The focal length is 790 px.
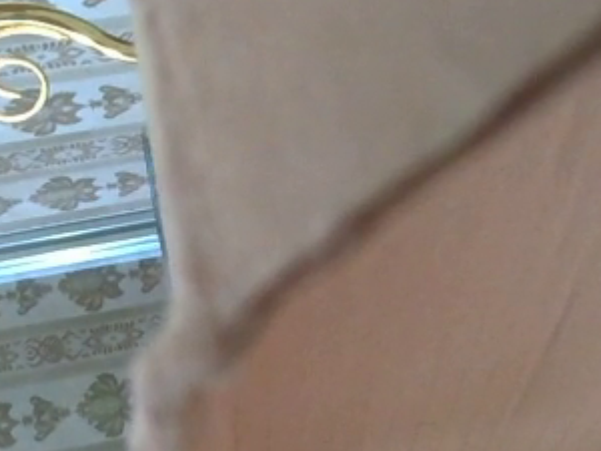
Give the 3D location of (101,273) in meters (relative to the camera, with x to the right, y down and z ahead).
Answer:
(-0.220, 0.053, 0.846)

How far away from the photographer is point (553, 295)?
0.10m

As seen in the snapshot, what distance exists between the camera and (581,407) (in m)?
0.11

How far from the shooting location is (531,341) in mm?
101

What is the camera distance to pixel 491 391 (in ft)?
0.34

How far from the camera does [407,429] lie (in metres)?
0.10

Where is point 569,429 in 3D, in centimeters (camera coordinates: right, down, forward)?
(4.0, 3.0, 11.7)

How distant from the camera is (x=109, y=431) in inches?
30.55

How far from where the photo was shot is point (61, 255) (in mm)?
826

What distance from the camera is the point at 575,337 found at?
4.07 inches

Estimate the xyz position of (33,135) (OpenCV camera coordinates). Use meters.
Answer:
(-0.235, -0.079, 0.681)

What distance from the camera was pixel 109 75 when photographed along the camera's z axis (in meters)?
0.63
